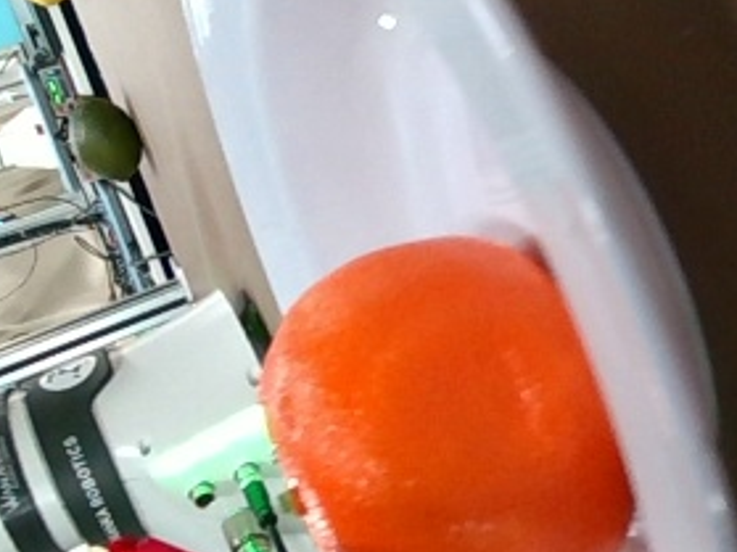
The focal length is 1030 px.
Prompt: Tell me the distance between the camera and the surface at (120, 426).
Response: 0.683 metres.

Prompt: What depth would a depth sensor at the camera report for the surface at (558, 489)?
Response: 0.160 metres.

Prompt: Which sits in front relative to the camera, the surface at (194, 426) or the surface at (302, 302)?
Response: The surface at (302, 302).

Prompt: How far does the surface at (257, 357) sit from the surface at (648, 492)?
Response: 0.605 metres.

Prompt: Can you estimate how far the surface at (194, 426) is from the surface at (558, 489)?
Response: 0.541 metres.

